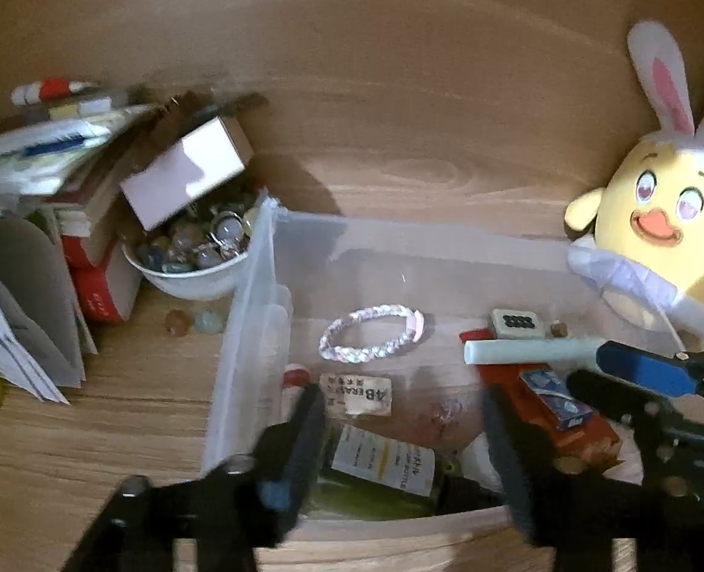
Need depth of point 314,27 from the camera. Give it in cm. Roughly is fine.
20 cm.

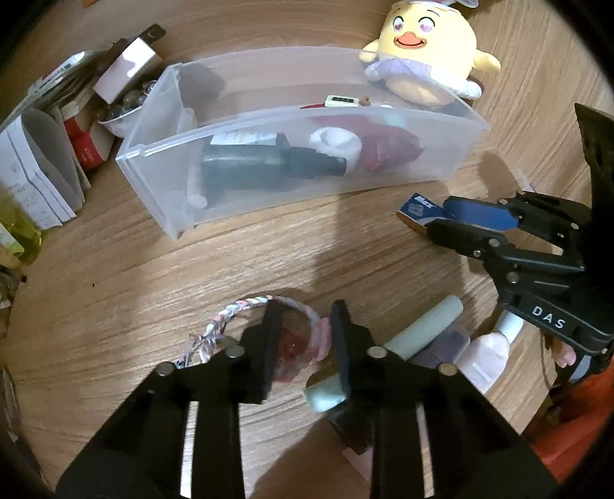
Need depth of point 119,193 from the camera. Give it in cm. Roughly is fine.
17 cm.

